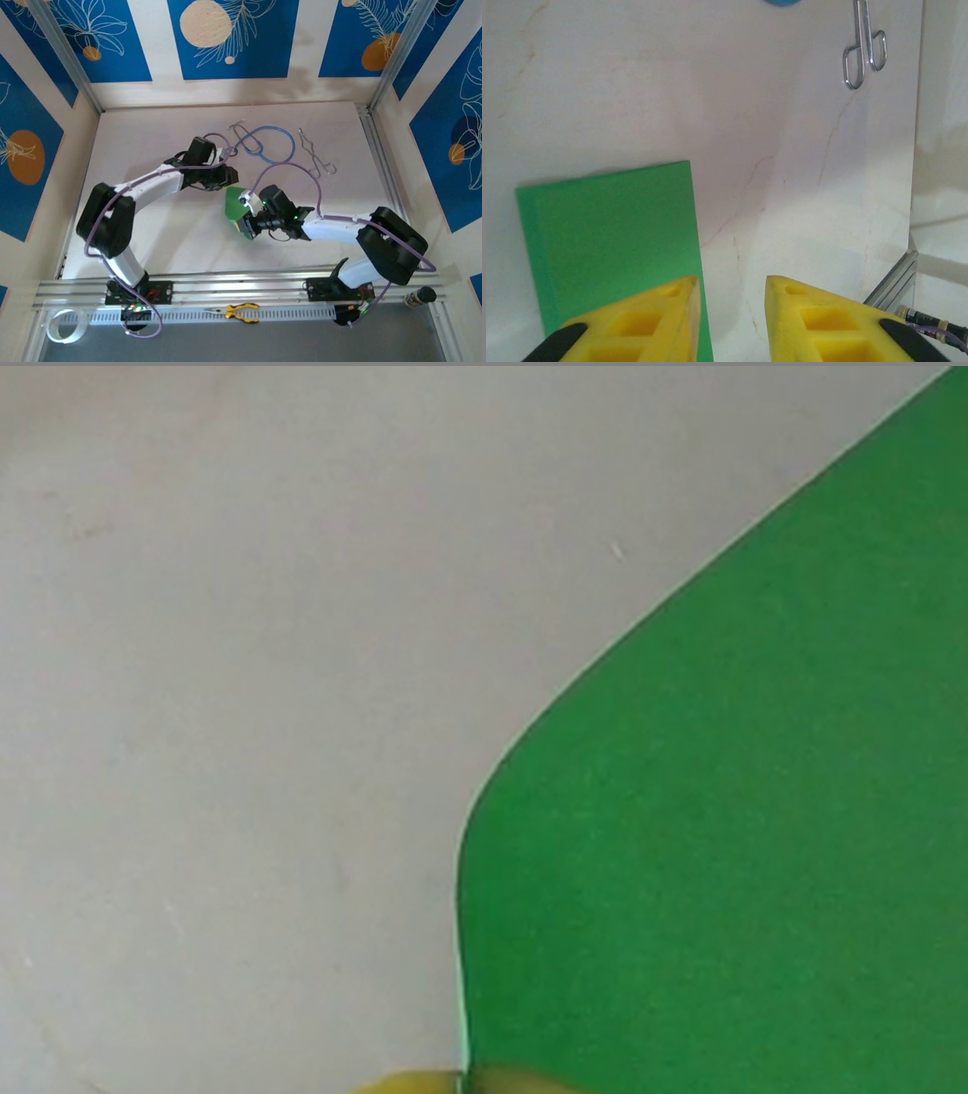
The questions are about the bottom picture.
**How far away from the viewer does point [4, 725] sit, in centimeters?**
roughly 22.5cm

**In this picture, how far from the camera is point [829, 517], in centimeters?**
roughly 15.8cm

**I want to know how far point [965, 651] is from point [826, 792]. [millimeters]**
roughly 22mm

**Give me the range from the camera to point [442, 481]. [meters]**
roughly 0.193m

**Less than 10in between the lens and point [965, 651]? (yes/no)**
yes

